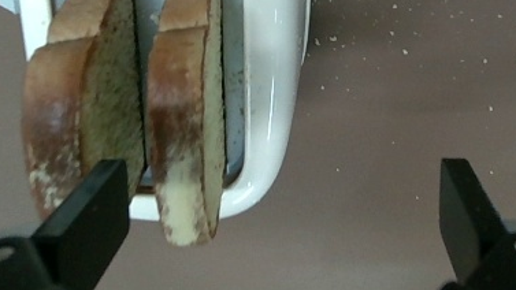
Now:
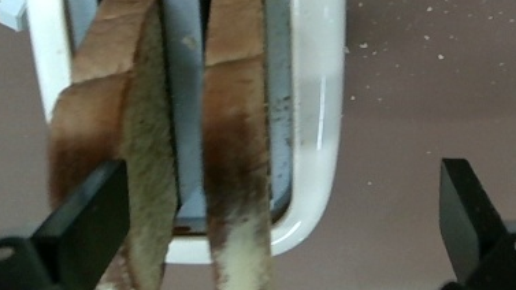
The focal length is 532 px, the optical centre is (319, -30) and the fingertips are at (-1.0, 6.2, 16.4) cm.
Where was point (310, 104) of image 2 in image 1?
[259, 77]
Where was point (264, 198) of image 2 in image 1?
[201, 143]
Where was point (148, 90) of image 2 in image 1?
[115, 56]
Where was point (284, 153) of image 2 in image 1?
[238, 122]
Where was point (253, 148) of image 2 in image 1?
[190, 98]
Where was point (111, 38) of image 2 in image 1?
[83, 8]
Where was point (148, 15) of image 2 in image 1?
out of view
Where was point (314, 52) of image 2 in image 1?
[263, 31]
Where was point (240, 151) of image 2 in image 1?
[179, 99]
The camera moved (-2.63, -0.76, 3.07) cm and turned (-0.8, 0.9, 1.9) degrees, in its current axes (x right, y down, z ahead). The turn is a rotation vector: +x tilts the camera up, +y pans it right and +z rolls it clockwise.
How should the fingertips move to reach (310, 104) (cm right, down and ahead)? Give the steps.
In image 1: (259, 77)
Lens distortion: small
Without the rotation = (259, 77) rotated by (0.8, -0.9, -1.9) degrees = (254, 72)
Shift in x = 254 - 310 = -56 px
Pixels from centre = 254 - 319 = -65 px
Depth = (focal length × move right - pixels from centre × move ahead) / shift = (532 × (-2.63) - (-65) × 3.07) / (-56) = (-1399.16 - (-199.55)) / (-56) = -1199.61 / (-56) = 21.4 cm
Right of the camera = (x - centre x) × depth / focal length = (310 - 319) × 21.4 / 532 = -0.4 cm
Down from the camera = (y - centre y) × depth / focal length = (104 - (-30)) × 21.4 / 532 = 5.4 cm
From the fingertips = (right, down, depth) - fingertips = (-0.4, 5.4, 21.4) - (-1.0, 6.2, 16.4) = (0.6, -0.8, 5.0) cm
Between the fingers? no
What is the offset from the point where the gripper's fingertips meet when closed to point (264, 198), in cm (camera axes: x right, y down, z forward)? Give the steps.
In image 1: (201, 143)
Lens distortion: small
Without the rotation = (201, 143) rotated by (0.8, -0.9, -1.9) degrees = (198, 139)
Shift in x = 198 - 264 = -66 px
Pixels from centre = 198 - 319 = -121 px
Depth = (focal length × move right - pixels from centre × move ahead) / shift = (532 × (-2.63) - (-121) × 3.07) / (-66) = (-1399.16 - (-371.47)) / (-66) = -1027.69 / (-66) = 15.6 cm
Right of the camera = (x - centre x) × depth / focal length = (264 - 319) × 15.6 / 532 = -1.6 cm
Down from the camera = (y - centre y) × depth / focal length = (198 - (-30)) × 15.6 / 532 = 6.7 cm
From the fingertips = (right, down, depth) - fingertips = (-1.6, 6.7, 15.6) - (-1.0, 6.2, 16.4) = (-0.6, 0.5, -0.8) cm
Between the fingers? yes
